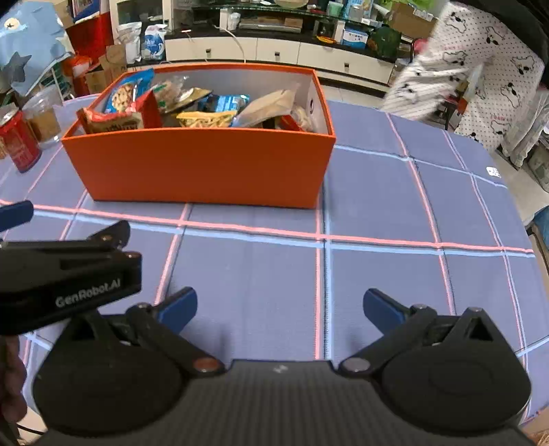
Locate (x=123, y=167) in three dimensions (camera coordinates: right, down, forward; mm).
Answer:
(-164, -61, 220)

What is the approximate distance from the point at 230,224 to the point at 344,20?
1452mm

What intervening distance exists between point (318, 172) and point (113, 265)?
19.7 cm

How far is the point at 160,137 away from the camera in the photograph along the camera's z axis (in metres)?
0.195

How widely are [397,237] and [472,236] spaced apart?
0.143m

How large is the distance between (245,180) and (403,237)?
0.193 m

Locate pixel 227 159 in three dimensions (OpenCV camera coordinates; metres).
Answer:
(-0.051, -0.062, 0.223)

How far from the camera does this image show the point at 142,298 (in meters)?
0.208

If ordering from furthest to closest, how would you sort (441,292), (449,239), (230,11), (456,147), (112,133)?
(230,11) → (456,147) → (449,239) → (441,292) → (112,133)

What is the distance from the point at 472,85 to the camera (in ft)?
3.682

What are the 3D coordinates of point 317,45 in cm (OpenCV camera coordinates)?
(18.5, -100.6, 114.0)

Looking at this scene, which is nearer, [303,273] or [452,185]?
[303,273]

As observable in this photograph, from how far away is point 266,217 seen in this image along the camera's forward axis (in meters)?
0.276

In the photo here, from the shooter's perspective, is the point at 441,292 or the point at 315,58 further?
the point at 315,58

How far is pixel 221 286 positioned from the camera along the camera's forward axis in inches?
8.92

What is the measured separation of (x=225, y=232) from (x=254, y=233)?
0.097 ft

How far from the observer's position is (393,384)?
4.6 centimetres

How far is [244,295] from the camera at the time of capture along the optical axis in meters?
0.225

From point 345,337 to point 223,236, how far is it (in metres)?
0.154

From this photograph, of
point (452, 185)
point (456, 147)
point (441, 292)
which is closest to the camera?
point (441, 292)

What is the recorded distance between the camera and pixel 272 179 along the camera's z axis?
0.247 meters

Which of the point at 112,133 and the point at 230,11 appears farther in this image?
the point at 230,11

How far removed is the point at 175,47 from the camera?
113.7 centimetres
